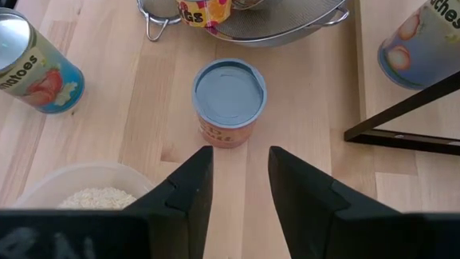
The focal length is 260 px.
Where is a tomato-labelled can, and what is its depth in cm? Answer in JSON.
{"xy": [18, 61], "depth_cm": 21.7}
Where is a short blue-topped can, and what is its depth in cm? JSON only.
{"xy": [228, 102], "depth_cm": 22.1}
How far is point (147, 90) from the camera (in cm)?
31.1
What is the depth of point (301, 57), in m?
0.326
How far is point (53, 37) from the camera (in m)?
0.335
